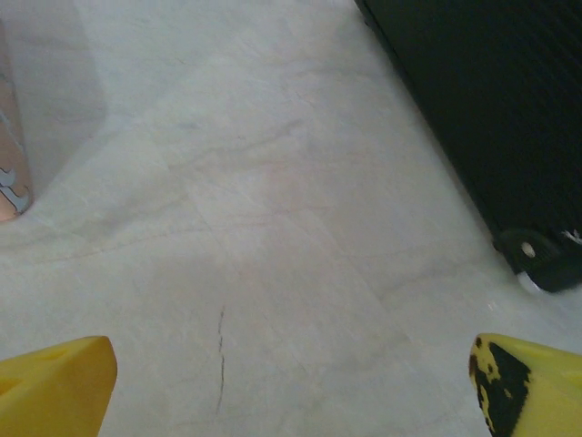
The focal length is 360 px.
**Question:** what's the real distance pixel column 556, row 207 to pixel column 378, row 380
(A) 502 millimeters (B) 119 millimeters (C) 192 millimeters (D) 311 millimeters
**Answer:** B

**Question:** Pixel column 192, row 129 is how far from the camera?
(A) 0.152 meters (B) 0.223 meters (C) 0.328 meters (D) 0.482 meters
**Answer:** B

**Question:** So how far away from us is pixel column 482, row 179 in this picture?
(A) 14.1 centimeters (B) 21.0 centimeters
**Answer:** B

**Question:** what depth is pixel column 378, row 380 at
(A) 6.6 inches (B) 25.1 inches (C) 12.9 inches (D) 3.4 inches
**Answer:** A

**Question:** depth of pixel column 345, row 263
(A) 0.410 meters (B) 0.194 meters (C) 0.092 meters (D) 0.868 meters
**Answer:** B

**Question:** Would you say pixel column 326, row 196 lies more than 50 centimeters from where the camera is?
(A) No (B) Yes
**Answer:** A

